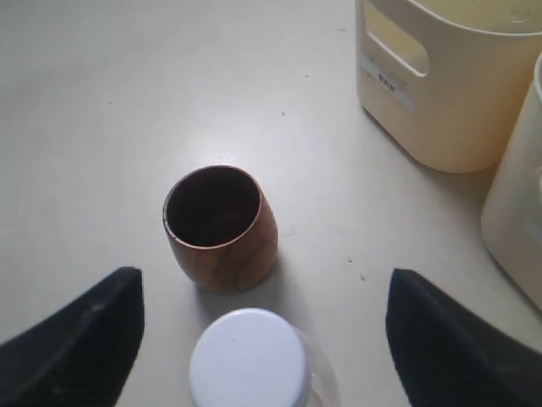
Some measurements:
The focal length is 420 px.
Q: Depth reading at the wooden cup, in inches? Use a full sentence.
A: From the lens, the wooden cup is about 12 in away.
Q: Is the wooden cup's width under 6 in?
A: Yes.
Q: What's the range from the camera to the white cap, in inches? Use a full sentence.
A: The camera sees the white cap at a depth of 5 in.
